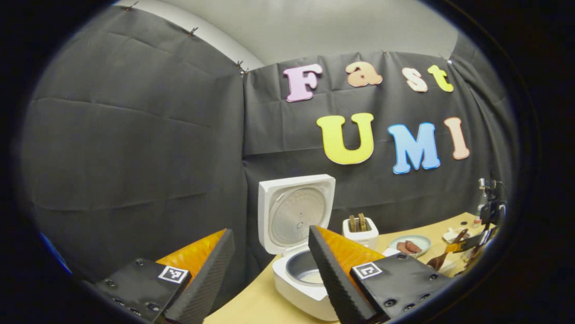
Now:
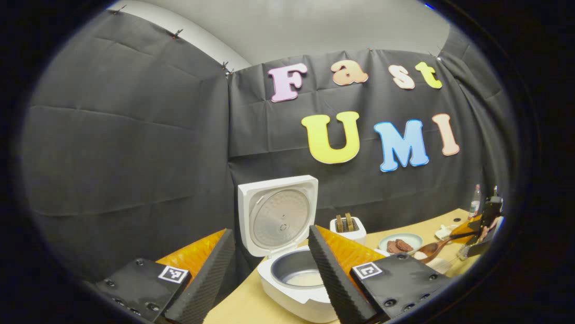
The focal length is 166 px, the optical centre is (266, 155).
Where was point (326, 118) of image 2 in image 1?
[341, 119]
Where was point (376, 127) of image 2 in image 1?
[390, 129]
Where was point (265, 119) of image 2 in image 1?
[280, 118]
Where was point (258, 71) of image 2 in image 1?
[273, 71]
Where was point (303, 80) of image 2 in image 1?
[319, 81]
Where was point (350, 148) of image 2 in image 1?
[365, 149]
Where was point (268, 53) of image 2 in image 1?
[282, 53]
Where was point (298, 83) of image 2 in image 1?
[313, 84]
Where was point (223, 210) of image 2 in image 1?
[236, 208]
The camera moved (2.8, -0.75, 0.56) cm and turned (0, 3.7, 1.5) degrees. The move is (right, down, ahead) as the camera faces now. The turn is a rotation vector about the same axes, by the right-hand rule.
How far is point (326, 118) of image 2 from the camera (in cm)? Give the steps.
In image 1: (341, 119)
Lens distortion: too large to triangulate
Estimated depth ≈ 93.9 cm
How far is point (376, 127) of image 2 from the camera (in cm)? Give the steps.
In image 1: (390, 129)
Lens distortion: too large to triangulate
Estimated depth ≈ 80.7 cm
